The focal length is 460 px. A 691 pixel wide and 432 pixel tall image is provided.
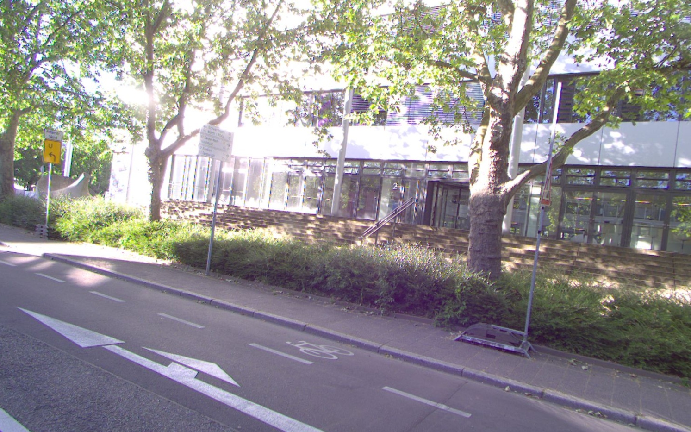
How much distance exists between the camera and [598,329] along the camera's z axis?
7.33 metres

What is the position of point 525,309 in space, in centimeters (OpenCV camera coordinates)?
(305, 154, 771)

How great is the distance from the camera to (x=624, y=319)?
24.9 ft

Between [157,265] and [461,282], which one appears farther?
[157,265]

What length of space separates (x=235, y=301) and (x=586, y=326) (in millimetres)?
6135

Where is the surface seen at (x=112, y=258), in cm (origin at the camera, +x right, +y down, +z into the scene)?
(-631, 111, 1230)

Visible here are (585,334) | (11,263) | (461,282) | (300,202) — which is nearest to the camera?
(585,334)

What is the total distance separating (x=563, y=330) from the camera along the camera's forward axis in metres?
7.26

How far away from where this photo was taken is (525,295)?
835cm

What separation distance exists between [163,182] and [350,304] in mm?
8072

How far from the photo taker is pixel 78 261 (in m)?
11.3

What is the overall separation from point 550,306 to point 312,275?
4781mm

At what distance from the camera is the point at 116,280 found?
999cm

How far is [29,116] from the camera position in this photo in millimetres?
23045

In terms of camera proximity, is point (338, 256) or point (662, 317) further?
point (338, 256)

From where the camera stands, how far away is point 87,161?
181 ft

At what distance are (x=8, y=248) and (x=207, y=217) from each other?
33.2ft

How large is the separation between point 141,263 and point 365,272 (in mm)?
6455

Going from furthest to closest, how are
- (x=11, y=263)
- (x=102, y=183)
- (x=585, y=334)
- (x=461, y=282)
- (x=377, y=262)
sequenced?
(x=102, y=183) > (x=11, y=263) > (x=377, y=262) > (x=461, y=282) > (x=585, y=334)

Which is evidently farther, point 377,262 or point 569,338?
point 377,262

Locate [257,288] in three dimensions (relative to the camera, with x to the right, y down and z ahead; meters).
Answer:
(-2.02, 1.61, 10.43)

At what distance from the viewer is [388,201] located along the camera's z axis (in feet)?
80.4

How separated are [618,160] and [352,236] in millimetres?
10975
